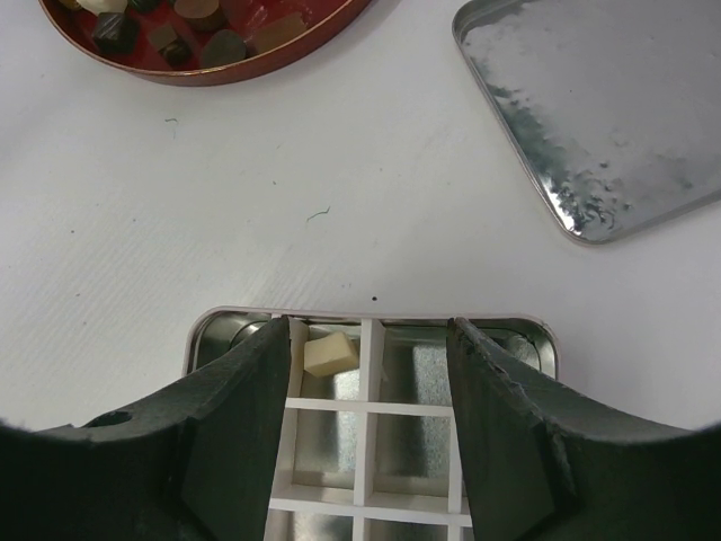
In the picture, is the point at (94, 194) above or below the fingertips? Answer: In the picture, the point at (94, 194) is above the fingertips.
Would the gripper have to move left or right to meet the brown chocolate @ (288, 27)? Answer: left
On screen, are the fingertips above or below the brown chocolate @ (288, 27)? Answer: The fingertips appear below the brown chocolate @ (288, 27) in the image.
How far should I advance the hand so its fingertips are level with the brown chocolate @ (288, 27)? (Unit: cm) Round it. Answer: Looks like 25cm.
